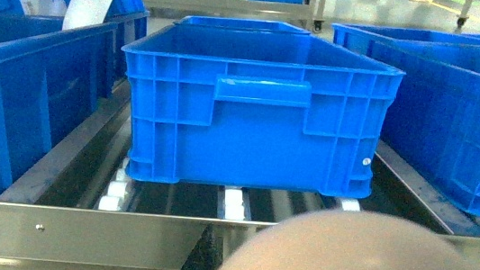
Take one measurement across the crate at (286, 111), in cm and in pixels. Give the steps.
Actual size ≈ 28.9 cm
Edge pixels: (132, 99), (383, 119)
Apparent size = √((383 − 132)² + (119 − 99)²) = 252 px
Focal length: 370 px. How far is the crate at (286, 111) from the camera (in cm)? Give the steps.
Distance = focal length × actual size / apparent size = 370 × 28.9 / 252 = 42.4 cm
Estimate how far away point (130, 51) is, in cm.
38.6
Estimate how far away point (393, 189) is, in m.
0.478
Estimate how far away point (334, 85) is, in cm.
39.6
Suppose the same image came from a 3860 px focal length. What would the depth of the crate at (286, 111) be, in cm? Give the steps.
Distance = focal length × actual size / apparent size = 3860 × 28.9 / 252 = 442.7 cm
